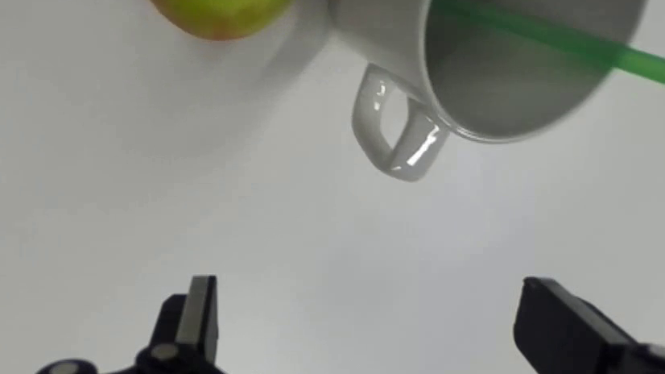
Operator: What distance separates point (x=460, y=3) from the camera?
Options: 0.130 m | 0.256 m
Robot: 0.256 m
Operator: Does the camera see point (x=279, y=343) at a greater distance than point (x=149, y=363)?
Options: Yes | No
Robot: Yes
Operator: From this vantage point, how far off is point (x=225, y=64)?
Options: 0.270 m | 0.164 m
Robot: 0.270 m
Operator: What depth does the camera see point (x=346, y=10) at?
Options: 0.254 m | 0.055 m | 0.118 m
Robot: 0.254 m
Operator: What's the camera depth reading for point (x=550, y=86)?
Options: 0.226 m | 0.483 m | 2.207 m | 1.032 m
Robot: 0.226 m
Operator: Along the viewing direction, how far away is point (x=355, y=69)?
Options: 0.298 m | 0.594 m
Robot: 0.298 m
